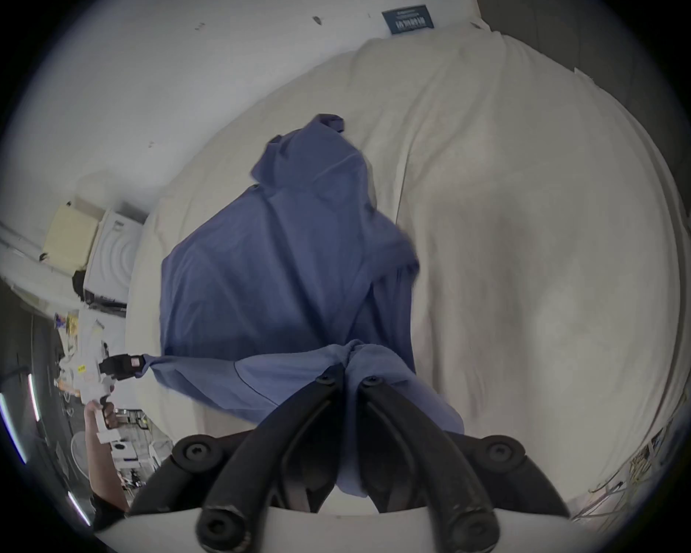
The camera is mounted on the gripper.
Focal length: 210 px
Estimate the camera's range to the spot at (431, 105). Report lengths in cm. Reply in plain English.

The spot at (431, 105) has a depth from the camera of 21.6 cm.

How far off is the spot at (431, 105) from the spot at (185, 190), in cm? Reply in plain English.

Going straight from the spot at (185, 190) to the spot at (431, 105) covers 79.6 cm.

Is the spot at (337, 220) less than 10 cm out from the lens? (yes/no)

No

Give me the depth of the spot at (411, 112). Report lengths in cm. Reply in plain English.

Measured from the camera, the spot at (411, 112) is 22.9 cm away.

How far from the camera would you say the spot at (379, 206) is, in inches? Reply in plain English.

From the lens, the spot at (379, 206) is about 8.4 in away.

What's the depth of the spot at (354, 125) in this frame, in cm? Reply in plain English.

Looking through the camera, the spot at (354, 125) is about 27.1 cm away.

